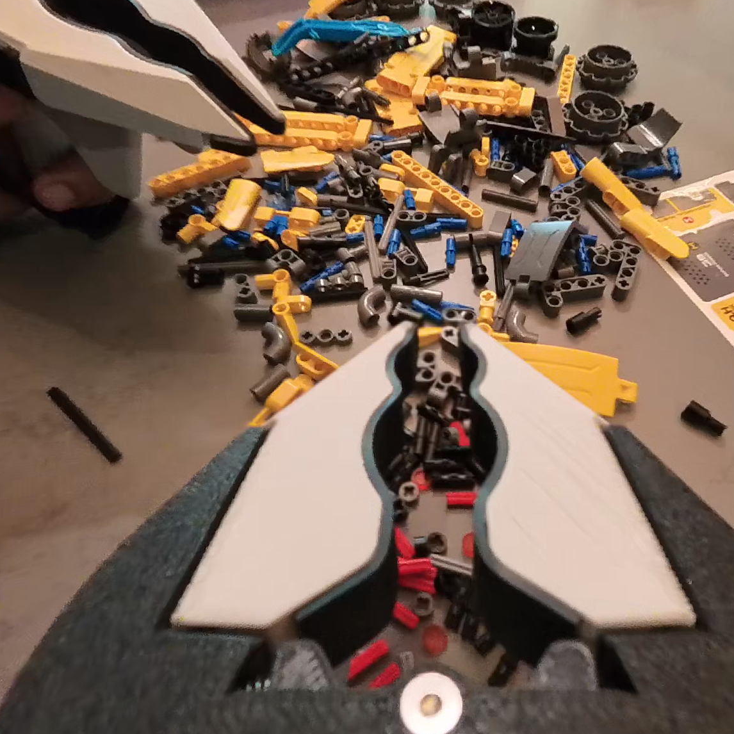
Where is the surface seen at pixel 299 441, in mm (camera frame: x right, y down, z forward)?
(-11, 14, 95)

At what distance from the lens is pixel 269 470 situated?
0.089 metres

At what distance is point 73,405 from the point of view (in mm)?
231

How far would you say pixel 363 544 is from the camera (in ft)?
0.243

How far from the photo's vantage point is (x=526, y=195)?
0.276 m

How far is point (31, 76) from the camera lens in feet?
0.565

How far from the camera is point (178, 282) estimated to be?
269 mm

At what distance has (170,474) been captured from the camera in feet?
0.690

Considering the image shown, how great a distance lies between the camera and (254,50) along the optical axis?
359 millimetres

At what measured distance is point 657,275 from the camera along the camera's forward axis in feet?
0.767

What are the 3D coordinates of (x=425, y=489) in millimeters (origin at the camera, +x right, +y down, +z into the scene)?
(23, 46, 191)
